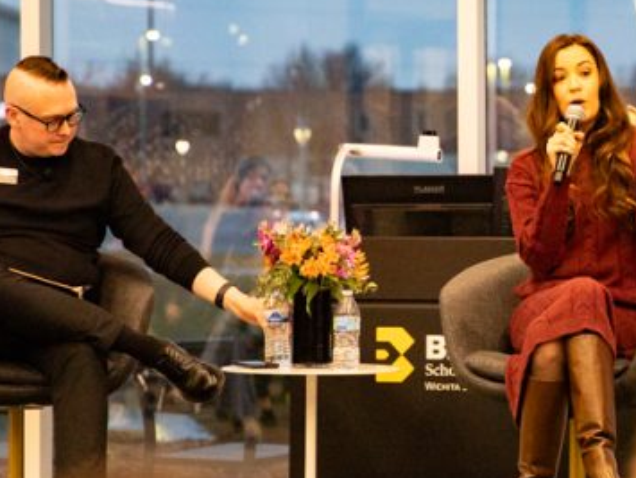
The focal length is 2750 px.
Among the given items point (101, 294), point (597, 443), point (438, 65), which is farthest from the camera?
point (438, 65)

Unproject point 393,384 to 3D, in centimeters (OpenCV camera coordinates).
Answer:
(23, 44, 843)

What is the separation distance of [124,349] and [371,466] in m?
1.49

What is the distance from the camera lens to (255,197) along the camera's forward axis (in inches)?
366

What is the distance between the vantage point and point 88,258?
767cm

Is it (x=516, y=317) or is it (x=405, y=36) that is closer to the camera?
(x=516, y=317)

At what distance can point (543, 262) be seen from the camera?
7154 mm

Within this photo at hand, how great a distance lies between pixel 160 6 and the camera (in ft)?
30.8

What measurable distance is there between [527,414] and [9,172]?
5.51ft

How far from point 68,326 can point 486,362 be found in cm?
108

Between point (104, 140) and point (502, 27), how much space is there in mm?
1424

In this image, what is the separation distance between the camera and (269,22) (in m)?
9.32

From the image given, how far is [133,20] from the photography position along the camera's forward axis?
942cm

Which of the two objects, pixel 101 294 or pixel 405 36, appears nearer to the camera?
pixel 101 294

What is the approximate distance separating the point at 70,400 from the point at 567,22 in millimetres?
2809

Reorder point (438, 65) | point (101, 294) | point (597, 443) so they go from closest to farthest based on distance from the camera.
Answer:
point (597, 443) < point (101, 294) < point (438, 65)

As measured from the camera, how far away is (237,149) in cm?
933

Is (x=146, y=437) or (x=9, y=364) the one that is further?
(x=146, y=437)

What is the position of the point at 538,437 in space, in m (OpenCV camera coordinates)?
(0.55, 0.49, 6.83)

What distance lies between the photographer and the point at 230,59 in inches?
368

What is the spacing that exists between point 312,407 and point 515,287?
70 centimetres

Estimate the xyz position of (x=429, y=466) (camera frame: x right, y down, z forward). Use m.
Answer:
(0.34, 0.69, 8.38)

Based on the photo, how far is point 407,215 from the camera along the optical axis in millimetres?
8406
